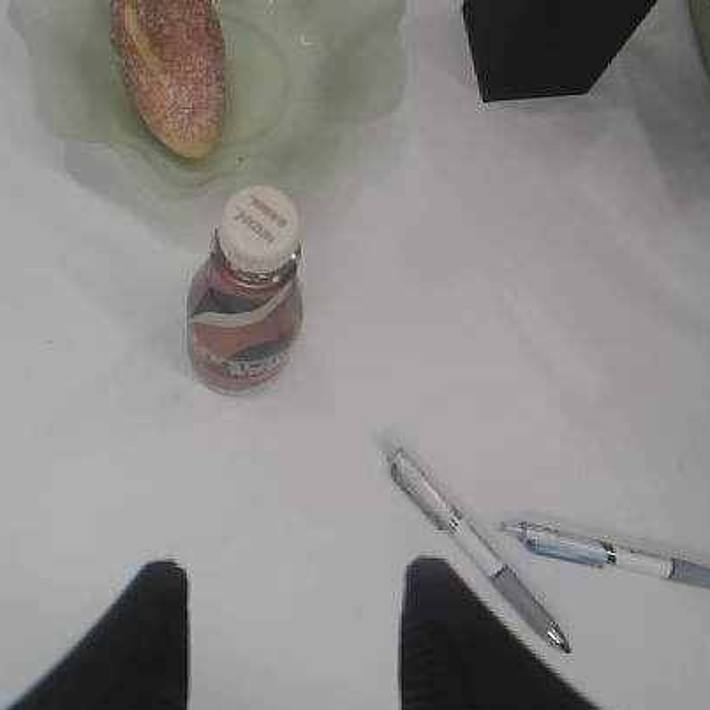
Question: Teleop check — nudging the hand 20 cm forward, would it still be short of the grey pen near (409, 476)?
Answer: Yep.

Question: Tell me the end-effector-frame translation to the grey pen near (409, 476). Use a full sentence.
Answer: You'd move 7 cm to the right, 14 cm down and 33 cm forward.

